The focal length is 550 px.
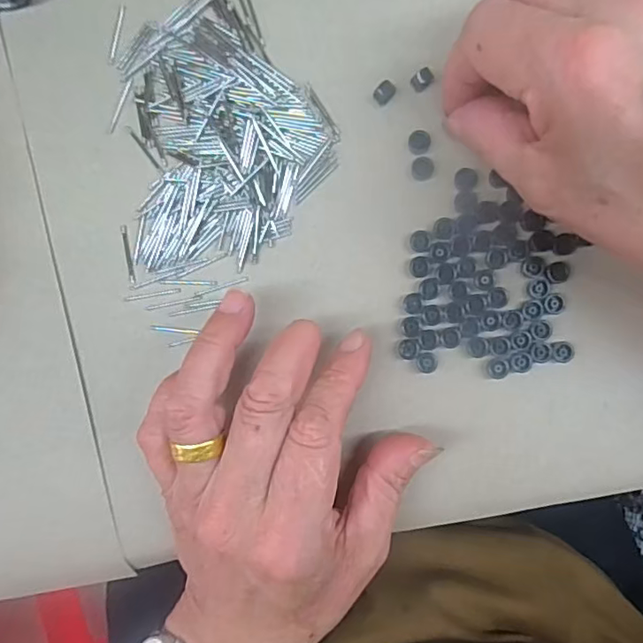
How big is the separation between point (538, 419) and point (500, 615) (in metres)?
0.11

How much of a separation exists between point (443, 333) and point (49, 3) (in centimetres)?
21.7

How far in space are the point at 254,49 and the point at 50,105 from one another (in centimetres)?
9.2

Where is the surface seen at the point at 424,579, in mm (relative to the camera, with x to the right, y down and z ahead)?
(52, 131, 267)

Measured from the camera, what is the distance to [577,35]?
0.501 ft

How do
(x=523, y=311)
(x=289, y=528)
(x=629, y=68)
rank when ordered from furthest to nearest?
1. (x=523, y=311)
2. (x=289, y=528)
3. (x=629, y=68)

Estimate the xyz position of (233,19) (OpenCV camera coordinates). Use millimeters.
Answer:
(-36, -125, 245)

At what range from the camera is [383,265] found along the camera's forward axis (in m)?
0.24

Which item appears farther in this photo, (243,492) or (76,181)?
(76,181)

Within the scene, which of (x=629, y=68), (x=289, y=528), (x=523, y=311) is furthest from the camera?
(x=523, y=311)

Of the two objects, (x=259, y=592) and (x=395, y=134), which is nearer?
(x=259, y=592)

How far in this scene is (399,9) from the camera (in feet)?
0.79

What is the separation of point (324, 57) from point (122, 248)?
11.9cm

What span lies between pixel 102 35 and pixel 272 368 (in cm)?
16.3

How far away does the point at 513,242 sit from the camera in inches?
9.22

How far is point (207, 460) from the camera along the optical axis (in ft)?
0.65

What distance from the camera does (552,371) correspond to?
0.23m

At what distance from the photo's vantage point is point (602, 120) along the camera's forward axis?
15.6 centimetres

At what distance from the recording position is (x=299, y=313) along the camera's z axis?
244mm

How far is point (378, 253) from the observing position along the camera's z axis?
0.24 m

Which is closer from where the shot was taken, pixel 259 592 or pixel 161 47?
pixel 259 592

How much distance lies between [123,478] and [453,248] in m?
0.18

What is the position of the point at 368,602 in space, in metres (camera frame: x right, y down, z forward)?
(0.023, 0.139, 0.261)
